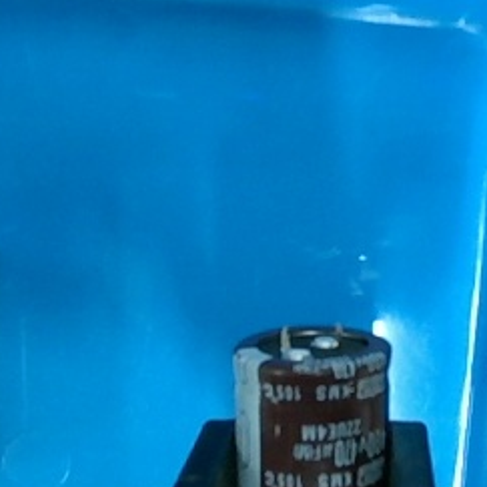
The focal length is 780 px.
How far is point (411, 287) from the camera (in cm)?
19.3
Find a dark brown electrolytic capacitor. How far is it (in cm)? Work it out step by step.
Position in the image: (309, 443)
Opposite edges: (237, 468), (387, 468)
Apparent span = 387 − 237 = 150 px
Actual span ≈ 2.7 cm
Distance from the camera = focal length × actual span / apparent span = 780 × 2.7 / 150 = 14.0 cm
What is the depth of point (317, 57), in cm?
18.0
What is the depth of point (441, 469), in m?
0.204
